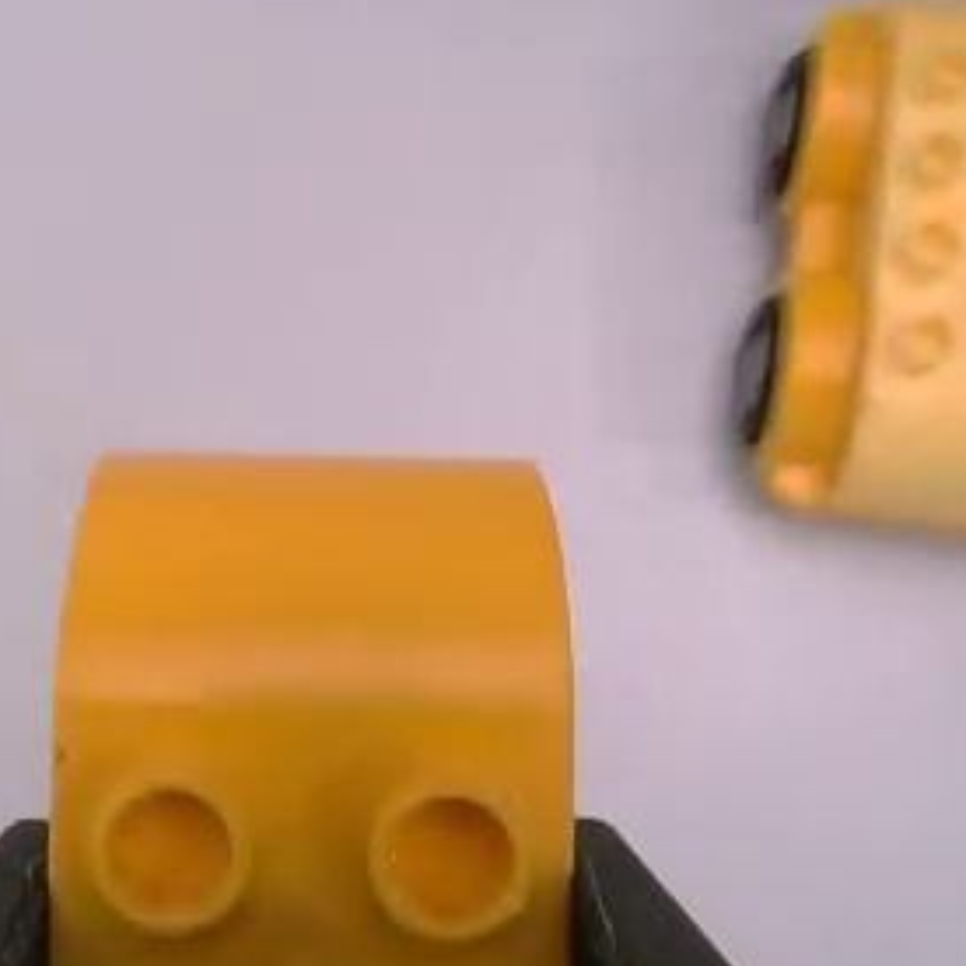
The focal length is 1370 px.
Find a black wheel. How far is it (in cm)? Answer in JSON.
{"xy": [764, 330], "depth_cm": 24.4}
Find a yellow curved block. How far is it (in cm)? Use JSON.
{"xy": [313, 698], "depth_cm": 8.3}
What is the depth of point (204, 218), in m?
0.281
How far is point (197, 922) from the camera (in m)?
0.078
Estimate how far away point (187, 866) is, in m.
0.081
